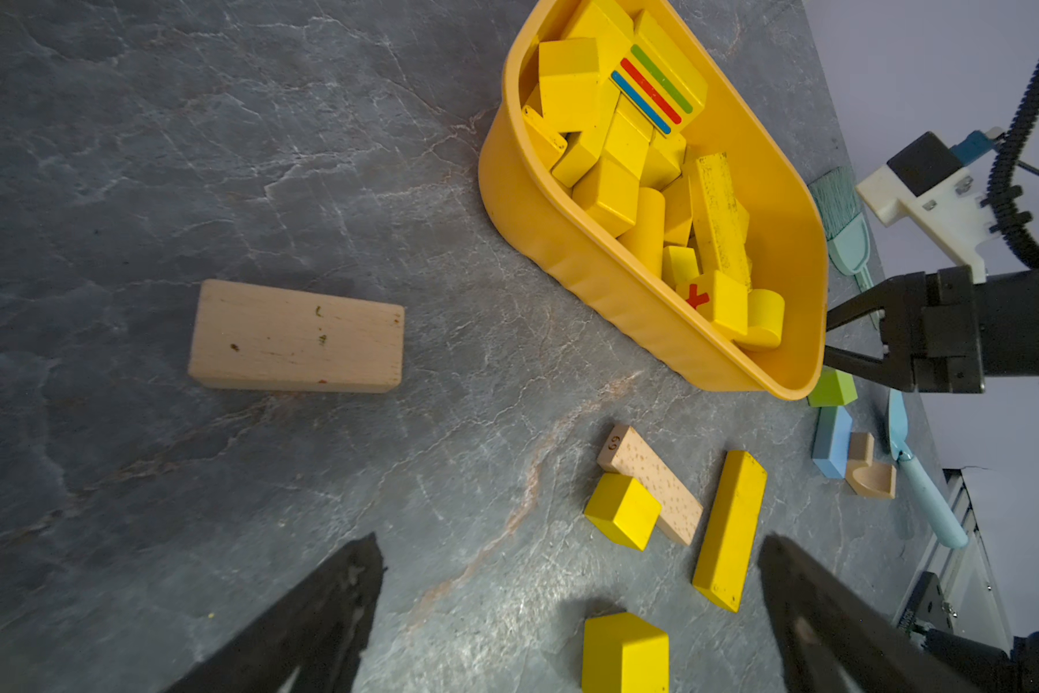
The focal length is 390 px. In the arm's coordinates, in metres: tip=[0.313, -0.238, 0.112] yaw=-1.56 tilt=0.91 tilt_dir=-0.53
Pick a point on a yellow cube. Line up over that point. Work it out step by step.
Yellow cube: pixel (624, 655)
Where the gripper would land: (439, 516)
Gap right in the image ≈ 0.078 m
Gap up in the image ≈ -0.058 m
Image right, in the arm's axes = (cos(yaw), sin(yaw)) = (cos(-1.56), sin(-1.56)) = (0.011, -1.000)
Image up, in the arm's axes = (-sin(yaw), cos(yaw)) = (1.000, 0.011)
Move = gap right · image right + gap up · image up = 0.078 · (0.011, -1.000) + (-0.058) · (1.000, 0.011) = (-0.057, -0.079) m
Target = tip + move = (0.313, -0.238) + (-0.057, -0.079) = (0.256, -0.317) m
Length of the move = √((-0.057)² + (-0.079)²) = 0.097 m
Lined up to begin with (within 0.02 m)? 0.097 ≥ 0.02, so no
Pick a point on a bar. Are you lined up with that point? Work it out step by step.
Bar: pixel (729, 528)
Where the gripper would land: (439, 516)
Gap right in the image ≈ 0.180 m
Gap up in the image ≈ -0.019 m
Image right, in the arm's axes = (cos(yaw), sin(yaw)) = (cos(-1.56), sin(-1.56)) = (0.011, -1.000)
Image up, in the arm's axes = (-sin(yaw), cos(yaw)) = (1.000, 0.011)
Move = gap right · image right + gap up · image up = 0.180 · (0.011, -1.000) + (-0.019) · (1.000, 0.011) = (-0.017, -0.180) m
Target = tip + move = (0.313, -0.238) + (-0.017, -0.180) = (0.296, -0.418) m
Length of the move = √((-0.017)² + (-0.180)²) = 0.181 m
Lined up (within 0.02 m)? 0.181 ≥ 0.02, so no
